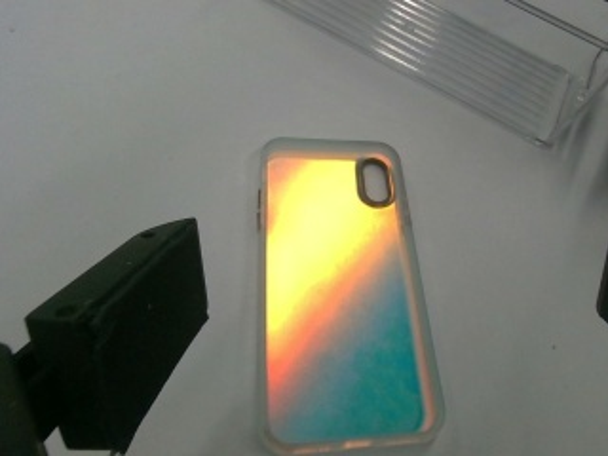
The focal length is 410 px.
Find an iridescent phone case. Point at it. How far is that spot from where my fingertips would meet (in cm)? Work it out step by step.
Where the fingertips would meet: at (394, 235), depth ≈ 11.2 cm
Iridescent phone case: at (350, 375), depth ≈ 17.3 cm
Ahead = object depth - fingertip depth = 17.3 - 11.2 = 6.1 cm
Right of the fingertips ≈ -1.3 cm
Down from the fingertips ≈ 6.0 cm
Total distance = √(ahead² + right² + down²) = √(6.1² + (-1.3)² + 6.0²) = 8.7 cm
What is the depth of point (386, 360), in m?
0.179
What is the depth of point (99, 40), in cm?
23.6
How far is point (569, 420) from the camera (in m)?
0.181
